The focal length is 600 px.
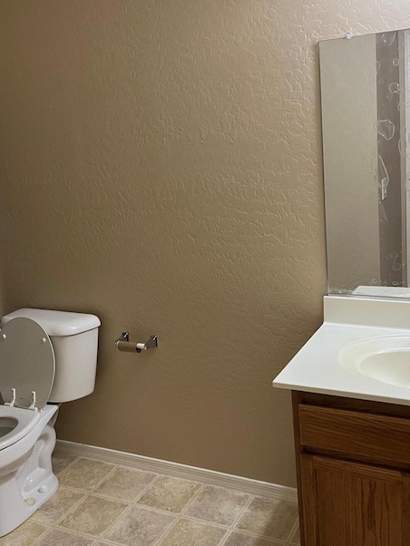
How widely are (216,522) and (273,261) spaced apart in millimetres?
1044

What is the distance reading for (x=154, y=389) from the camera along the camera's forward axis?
2716 mm

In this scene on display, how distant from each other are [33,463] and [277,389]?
1.11 m

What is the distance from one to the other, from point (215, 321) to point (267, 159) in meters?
0.71

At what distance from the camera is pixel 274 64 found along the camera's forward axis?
84.0 inches

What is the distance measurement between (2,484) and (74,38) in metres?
1.85

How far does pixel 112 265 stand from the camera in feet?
8.77

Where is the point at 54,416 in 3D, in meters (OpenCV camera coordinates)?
(-0.68, 0.65, 2.78)

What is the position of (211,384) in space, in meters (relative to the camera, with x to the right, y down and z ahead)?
(0.03, 0.47, 2.57)

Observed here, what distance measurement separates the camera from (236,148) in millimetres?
2272

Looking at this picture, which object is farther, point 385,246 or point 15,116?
point 15,116

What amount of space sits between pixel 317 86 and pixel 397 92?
11.0 inches

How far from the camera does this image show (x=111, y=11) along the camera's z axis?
2.40 meters

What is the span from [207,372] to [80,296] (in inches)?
27.6

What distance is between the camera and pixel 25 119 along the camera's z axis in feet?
8.90

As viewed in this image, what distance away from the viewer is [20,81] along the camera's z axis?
106 inches

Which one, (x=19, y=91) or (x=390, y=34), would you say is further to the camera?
(x=19, y=91)

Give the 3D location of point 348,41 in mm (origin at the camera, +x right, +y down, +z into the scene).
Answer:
(487, -785, 1986)

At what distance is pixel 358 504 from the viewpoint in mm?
1741

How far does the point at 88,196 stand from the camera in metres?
2.65

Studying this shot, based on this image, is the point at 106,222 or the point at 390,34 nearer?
the point at 390,34
